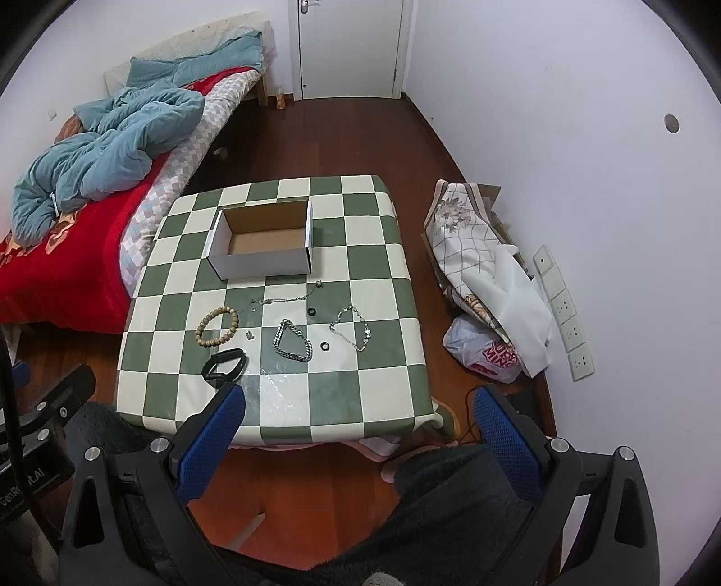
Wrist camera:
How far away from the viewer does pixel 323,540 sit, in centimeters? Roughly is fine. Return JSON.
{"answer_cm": 59}

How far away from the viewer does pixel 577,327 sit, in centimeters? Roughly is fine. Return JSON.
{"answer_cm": 62}

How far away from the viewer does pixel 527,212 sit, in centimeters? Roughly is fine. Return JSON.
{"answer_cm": 82}

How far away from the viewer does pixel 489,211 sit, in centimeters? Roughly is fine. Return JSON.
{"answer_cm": 91}

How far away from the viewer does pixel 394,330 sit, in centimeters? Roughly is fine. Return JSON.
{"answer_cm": 45}

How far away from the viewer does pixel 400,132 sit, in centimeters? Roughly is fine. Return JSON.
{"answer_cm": 162}

